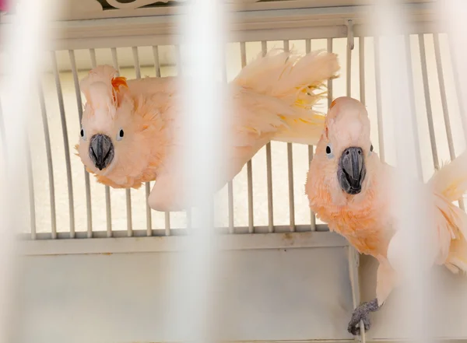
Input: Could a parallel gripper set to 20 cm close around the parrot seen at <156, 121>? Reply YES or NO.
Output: YES
